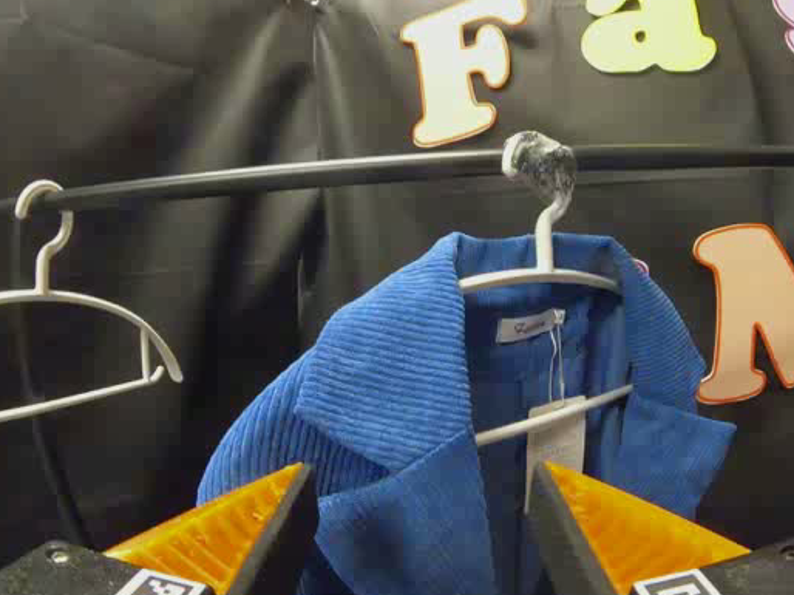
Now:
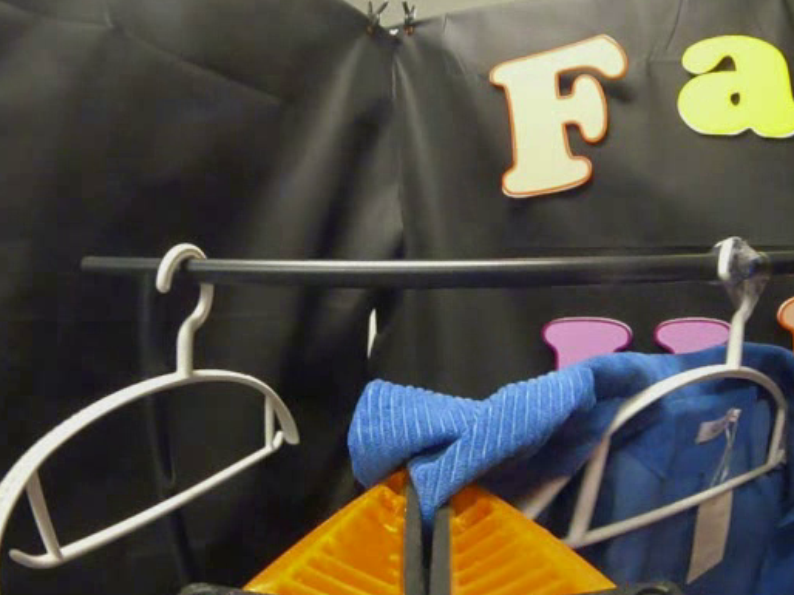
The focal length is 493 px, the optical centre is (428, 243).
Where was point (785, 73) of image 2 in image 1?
[693, 9]
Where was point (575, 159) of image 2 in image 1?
[480, 106]
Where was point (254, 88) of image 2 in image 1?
[164, 63]
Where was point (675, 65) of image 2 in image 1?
[579, 9]
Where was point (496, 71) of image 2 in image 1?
[406, 29]
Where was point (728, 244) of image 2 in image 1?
[518, 138]
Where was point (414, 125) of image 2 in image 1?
[334, 87]
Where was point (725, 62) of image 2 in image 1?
[629, 2]
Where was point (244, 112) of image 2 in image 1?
[154, 84]
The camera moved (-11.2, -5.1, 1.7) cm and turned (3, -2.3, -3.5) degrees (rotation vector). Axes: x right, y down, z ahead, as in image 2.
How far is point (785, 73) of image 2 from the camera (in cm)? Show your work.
Same point in image 1: (693, 9)
Lens distortion: too large to triangulate
Estimated depth ≈ 63.3 cm
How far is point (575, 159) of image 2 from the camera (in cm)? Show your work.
Same point in image 1: (480, 106)
Lens distortion: too large to triangulate
Estimated depth ≈ 79.4 cm
